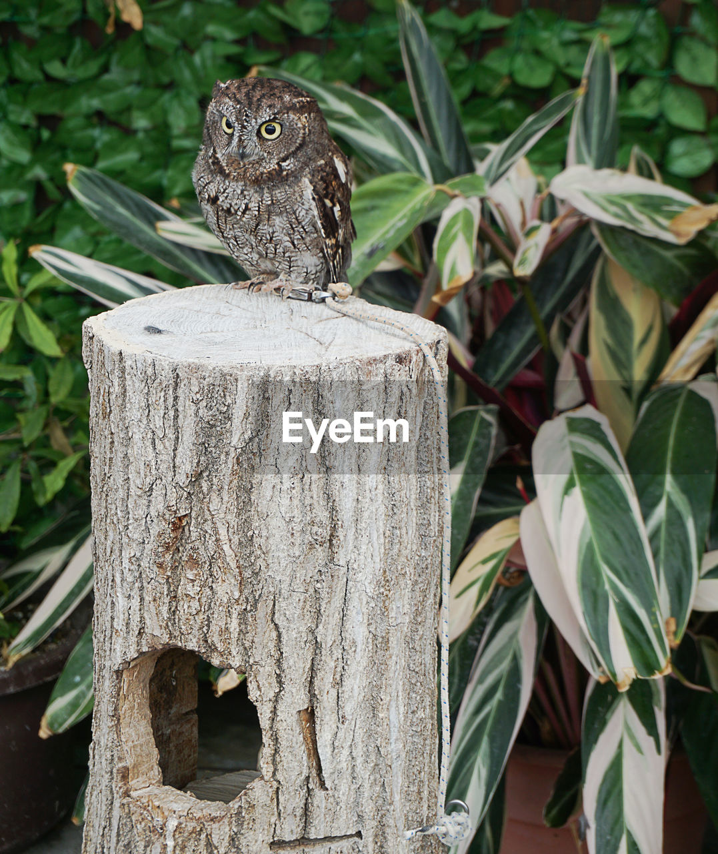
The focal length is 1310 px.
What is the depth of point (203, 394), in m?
0.94
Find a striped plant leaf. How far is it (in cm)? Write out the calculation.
Location: (599, 544)
Edge pixels: (563, 413), (638, 674)
Apparent size = √((638 - 563)² + (674 - 413)²) = 272 px
Actual size ≈ 24.1 cm
Distance = focal length × actual size / apparent size = 1310 × 24.1 / 272 = 116.1 cm
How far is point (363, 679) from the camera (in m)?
0.99
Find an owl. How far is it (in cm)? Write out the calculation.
Location: (276, 185)
Edge pixels: (240, 81), (310, 289)
Apparent size = √((310 - 240)² + (289 - 81)²) = 219 px
Actual size ≈ 19.4 cm
Distance = focal length × actual size / apparent size = 1310 × 19.4 / 219 = 116.0 cm
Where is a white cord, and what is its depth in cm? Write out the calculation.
Location: (461, 816)
Edge pixels: (410, 329), (457, 841)
Apparent size = √((457 - 410)² + (841 - 329)²) = 514 px
Actual size ≈ 40.3 cm
Distance = focal length × actual size / apparent size = 1310 × 40.3 / 514 = 102.7 cm
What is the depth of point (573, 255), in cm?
146.6
